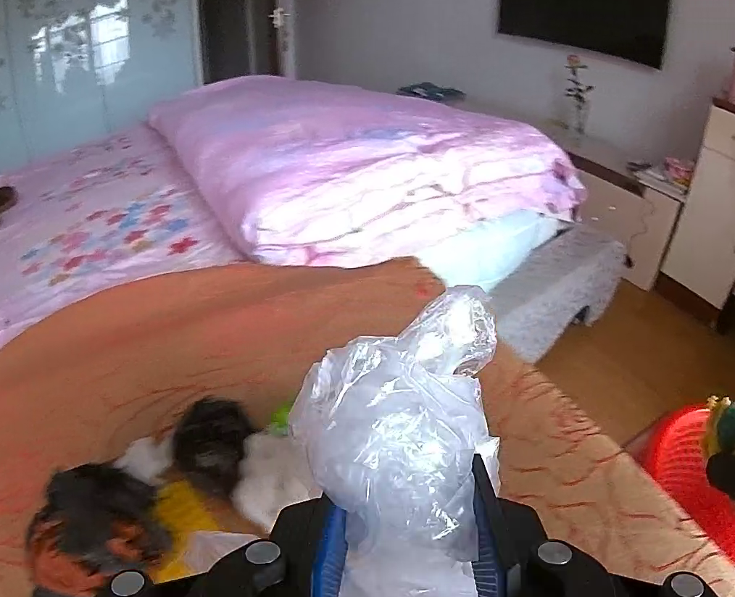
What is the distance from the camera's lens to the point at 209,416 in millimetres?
219

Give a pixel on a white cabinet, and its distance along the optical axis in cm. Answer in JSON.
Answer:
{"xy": [723, 204], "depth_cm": 110.1}

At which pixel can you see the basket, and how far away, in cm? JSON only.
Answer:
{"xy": [687, 459], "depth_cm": 35.6}

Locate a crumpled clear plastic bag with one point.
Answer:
(404, 430)

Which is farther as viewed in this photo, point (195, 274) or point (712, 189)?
point (712, 189)

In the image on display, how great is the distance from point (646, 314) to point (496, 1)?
178.7cm

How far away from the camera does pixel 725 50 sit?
1111mm

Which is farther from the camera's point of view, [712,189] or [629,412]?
[712,189]

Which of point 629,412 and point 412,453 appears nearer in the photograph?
point 412,453

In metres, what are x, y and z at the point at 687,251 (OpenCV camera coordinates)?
(1.118, -0.210, 1.288)

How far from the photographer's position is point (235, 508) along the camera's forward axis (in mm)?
222

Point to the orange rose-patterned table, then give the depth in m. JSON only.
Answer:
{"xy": [42, 372], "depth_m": 0.319}

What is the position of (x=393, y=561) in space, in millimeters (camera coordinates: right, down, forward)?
(6, 64, 96)

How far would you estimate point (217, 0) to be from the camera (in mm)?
2981

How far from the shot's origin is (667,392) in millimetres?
1045

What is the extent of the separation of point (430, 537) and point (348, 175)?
69.1 centimetres

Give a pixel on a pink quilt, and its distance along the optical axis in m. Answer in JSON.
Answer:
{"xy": [346, 169], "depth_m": 0.747}

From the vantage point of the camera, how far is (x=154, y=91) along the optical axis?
2919 mm

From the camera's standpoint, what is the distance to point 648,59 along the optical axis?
140.4cm

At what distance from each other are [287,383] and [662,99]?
194.1 centimetres

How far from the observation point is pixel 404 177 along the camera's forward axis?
77.5 centimetres

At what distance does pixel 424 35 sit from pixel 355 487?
2980 millimetres
